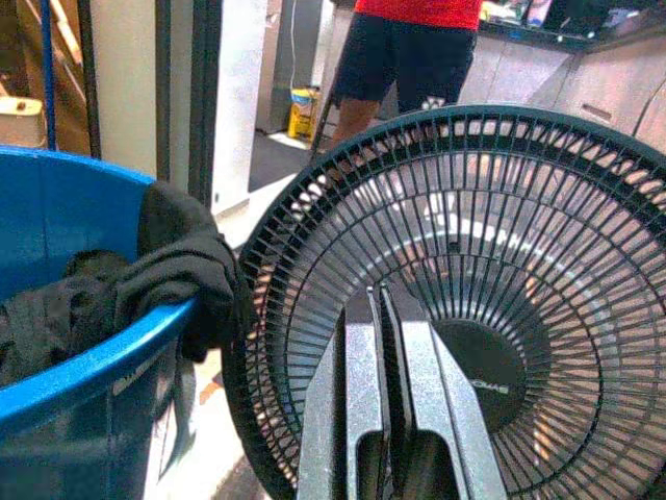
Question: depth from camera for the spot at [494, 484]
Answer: It's roughly 6.4 cm from the lens.

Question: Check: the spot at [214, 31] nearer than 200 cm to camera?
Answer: yes

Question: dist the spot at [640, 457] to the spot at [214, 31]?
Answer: They're about 108.1 cm apart.

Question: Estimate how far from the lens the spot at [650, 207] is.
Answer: It's about 22.2 cm away.

